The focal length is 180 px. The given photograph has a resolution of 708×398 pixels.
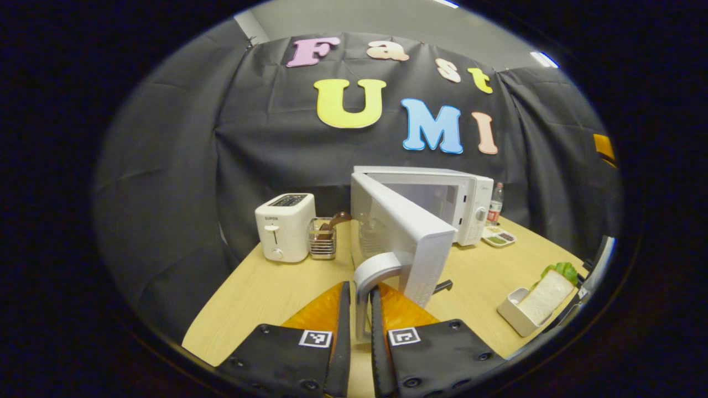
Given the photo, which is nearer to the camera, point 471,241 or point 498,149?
point 471,241

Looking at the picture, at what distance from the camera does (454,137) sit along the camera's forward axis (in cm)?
79.6

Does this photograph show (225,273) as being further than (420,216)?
Yes

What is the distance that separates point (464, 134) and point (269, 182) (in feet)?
3.495

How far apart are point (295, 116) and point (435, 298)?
2.918 feet

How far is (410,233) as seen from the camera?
0.114m

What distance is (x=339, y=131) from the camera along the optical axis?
28.37 inches

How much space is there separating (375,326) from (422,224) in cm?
8.2

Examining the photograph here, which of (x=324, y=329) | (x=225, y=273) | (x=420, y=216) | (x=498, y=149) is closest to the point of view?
(x=324, y=329)

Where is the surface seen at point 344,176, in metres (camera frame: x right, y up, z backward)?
(-0.046, 0.132, -0.777)

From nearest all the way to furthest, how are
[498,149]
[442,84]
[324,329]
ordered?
[324,329] < [442,84] < [498,149]

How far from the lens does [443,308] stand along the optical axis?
27.0 centimetres

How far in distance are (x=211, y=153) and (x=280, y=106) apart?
1.352 feet

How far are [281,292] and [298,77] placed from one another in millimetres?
996

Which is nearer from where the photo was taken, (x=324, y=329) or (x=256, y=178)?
(x=324, y=329)

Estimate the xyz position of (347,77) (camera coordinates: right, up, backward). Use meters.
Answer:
(-0.038, 0.706, -0.666)

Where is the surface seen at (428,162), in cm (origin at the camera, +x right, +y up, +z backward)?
(37.0, 23.0, -82.2)

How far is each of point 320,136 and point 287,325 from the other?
2.527ft

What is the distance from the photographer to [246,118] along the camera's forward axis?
0.629m

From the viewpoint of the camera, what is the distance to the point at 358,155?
76.6 centimetres

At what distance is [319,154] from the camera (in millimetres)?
736

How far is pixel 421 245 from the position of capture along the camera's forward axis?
0.104 meters

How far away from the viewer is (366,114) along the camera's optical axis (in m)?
0.719
